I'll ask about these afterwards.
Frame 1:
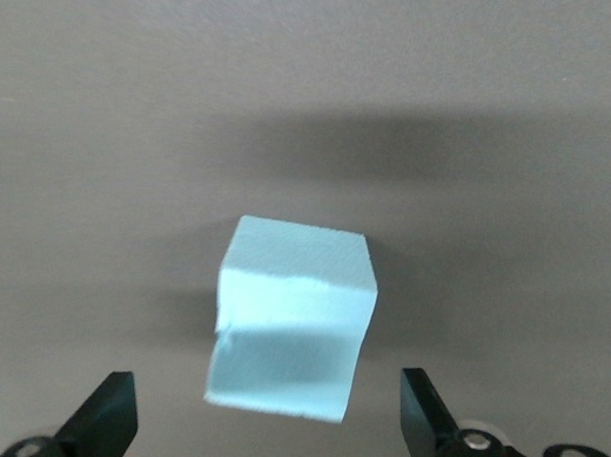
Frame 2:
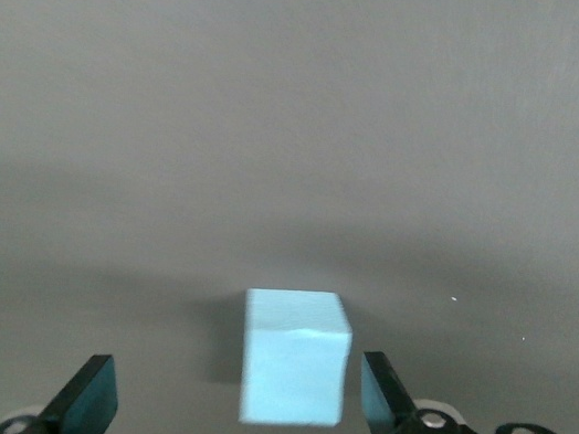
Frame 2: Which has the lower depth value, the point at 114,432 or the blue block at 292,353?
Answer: The blue block at 292,353.
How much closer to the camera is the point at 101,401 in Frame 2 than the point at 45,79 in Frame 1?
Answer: 5.5 centimetres.
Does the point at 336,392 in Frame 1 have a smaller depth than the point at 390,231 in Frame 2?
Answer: Yes.
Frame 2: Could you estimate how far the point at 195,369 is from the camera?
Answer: 30.4 centimetres.
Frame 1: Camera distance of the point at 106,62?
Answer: 18.8 centimetres.
